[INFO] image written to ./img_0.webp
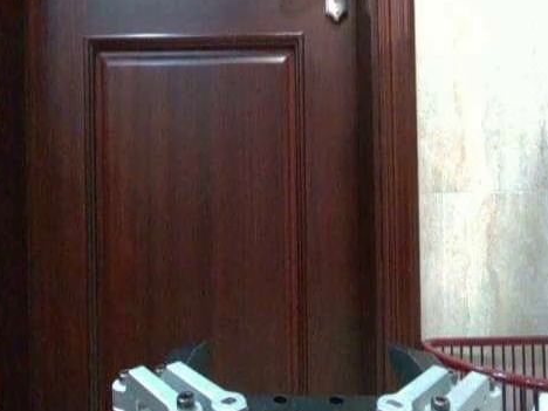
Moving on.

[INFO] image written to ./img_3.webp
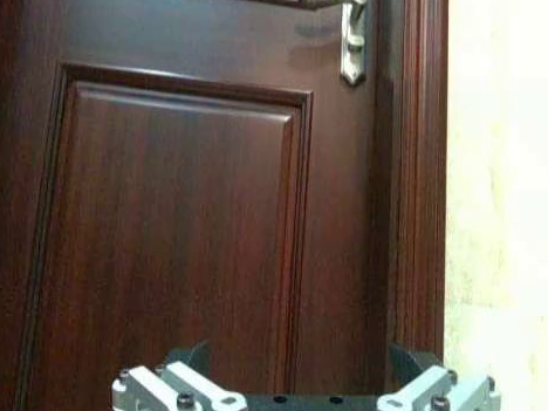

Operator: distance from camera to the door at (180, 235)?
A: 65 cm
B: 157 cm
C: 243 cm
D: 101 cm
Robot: A
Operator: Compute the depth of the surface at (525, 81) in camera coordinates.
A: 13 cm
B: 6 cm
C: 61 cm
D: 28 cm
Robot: C
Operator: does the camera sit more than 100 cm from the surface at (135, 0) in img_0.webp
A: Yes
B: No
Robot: B
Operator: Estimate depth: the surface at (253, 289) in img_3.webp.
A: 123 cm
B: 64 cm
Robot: B
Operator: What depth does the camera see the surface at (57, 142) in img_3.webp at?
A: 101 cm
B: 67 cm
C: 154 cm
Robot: B
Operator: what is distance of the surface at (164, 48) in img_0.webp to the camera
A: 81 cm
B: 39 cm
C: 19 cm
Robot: A
